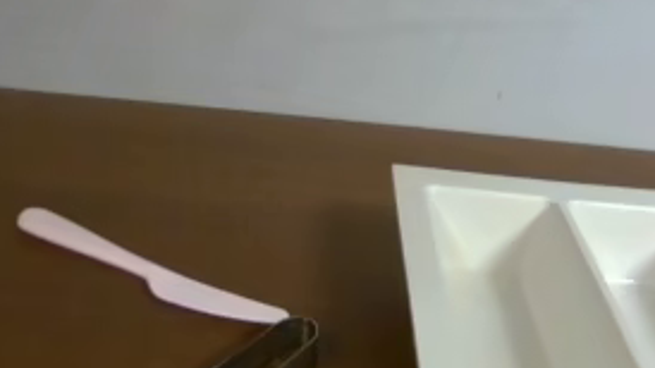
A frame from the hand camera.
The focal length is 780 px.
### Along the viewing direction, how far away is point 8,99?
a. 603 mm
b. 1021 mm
a. 603 mm

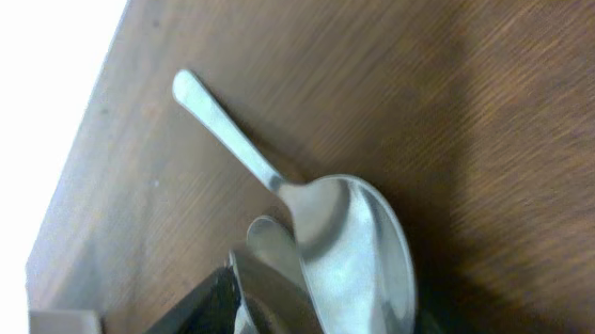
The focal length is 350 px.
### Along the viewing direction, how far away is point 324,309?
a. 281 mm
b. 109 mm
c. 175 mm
b. 109 mm

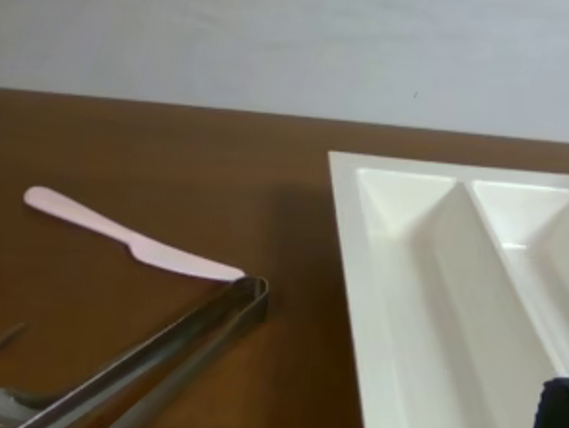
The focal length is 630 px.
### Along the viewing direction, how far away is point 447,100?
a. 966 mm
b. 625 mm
b. 625 mm

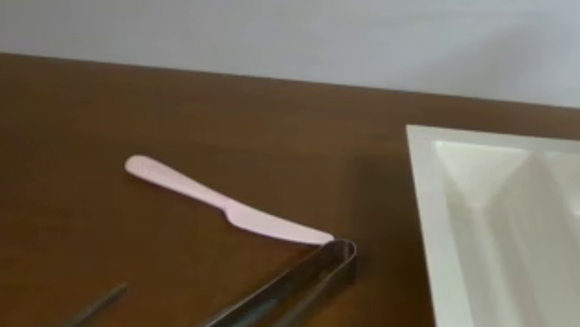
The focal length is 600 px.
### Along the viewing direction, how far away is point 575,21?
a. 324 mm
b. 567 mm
b. 567 mm

